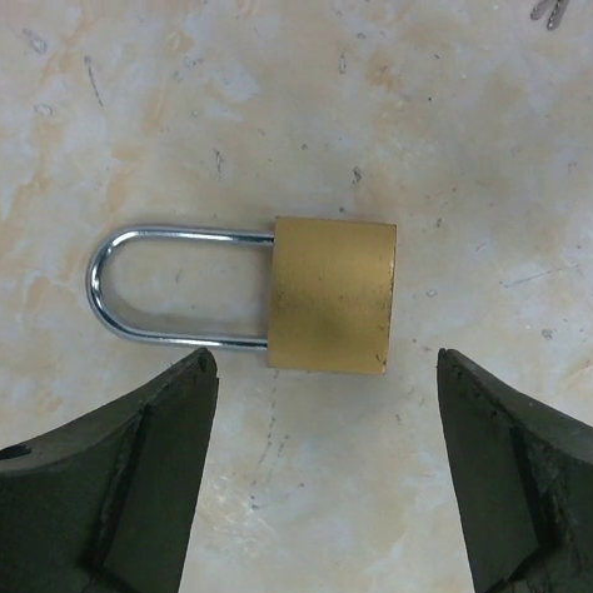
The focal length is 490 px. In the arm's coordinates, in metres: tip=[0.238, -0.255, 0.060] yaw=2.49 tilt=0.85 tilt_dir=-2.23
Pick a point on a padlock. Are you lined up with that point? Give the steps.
Padlock: at (333, 265)
Spot straight below the gripper: (327, 351)
Gap right in the picture ~ 0.002 m
Gap up in the picture ~ 0.032 m
Picture right, in the arm's axes = (cos(yaw), sin(yaw)) = (cos(2.49), sin(2.49)) = (-0.795, 0.606)
Picture up, in the arm's axes = (-sin(yaw), cos(yaw)) = (-0.606, -0.795)
Move = gap right * picture right + gap up * picture up = 0.002 * (-0.795, 0.606) + 0.032 * (-0.606, -0.795) = (-0.021, -0.024) m
Goal = tip + move = (0.238, -0.255) + (-0.021, -0.024) = (0.217, -0.279) m
Length of the move = sqrt((-0.021)**2 + (-0.024)**2) = 0.032 m
Lined up (within 0.02 m)? 0.032 >= 0.02, so no
